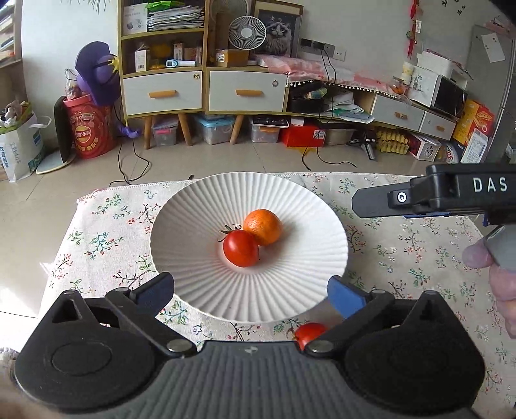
Q1. Which of the red tomato at pixel (241,248) or the white ribbed plate at pixel (200,206) would throw a shadow covering less area if both stood equally far from a single light?
A1. the red tomato

Q2. Would a computed width ratio of the red tomato at pixel (241,248) over the white ribbed plate at pixel (200,206) below one be a mistake?
A2. no

